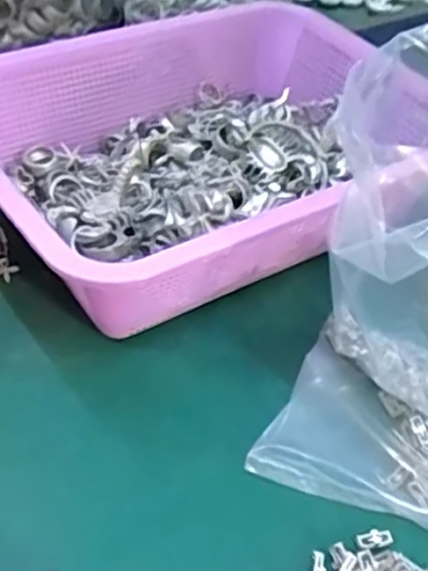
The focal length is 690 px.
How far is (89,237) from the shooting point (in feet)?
1.321

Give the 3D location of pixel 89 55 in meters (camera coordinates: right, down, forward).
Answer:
(-0.084, -0.153, 0.478)

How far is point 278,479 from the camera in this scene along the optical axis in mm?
339

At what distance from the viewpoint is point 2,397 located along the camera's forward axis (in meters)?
0.364

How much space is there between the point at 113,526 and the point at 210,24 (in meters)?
0.365

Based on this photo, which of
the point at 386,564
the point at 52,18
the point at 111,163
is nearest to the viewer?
the point at 386,564

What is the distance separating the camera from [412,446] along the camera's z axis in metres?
0.359

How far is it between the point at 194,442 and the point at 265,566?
0.073m

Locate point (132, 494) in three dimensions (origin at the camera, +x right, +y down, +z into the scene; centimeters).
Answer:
(-4.0, 10.1, 32.9)

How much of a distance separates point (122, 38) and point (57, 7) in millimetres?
103

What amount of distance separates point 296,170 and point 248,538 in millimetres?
244

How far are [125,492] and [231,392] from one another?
0.266ft

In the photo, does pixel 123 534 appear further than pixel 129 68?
No

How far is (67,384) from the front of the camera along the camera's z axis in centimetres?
37.2

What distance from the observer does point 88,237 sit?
15.83 inches

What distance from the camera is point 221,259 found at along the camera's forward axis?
35.6 cm

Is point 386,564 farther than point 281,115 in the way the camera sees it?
No

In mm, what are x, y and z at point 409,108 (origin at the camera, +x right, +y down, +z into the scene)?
(131, -117, 479)

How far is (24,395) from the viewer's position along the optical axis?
1.198 feet

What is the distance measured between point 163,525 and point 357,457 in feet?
0.343

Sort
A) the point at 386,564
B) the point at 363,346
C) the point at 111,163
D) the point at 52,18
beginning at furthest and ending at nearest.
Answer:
the point at 52,18, the point at 111,163, the point at 363,346, the point at 386,564

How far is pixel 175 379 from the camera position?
381mm

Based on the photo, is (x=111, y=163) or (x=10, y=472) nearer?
(x=10, y=472)
